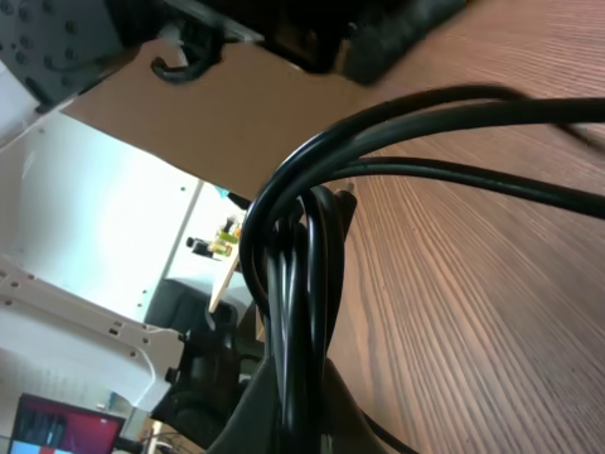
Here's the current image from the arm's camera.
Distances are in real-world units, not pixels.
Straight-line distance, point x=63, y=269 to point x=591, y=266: 324.9 centimetres.
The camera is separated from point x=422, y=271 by 36.0 centimetres.
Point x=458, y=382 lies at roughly 27.3 centimetres from the camera.
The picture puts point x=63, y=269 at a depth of 287.5 centimetres.
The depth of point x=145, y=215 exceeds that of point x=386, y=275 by 245.8 centimetres.
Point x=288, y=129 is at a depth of 81.8 centimetres.
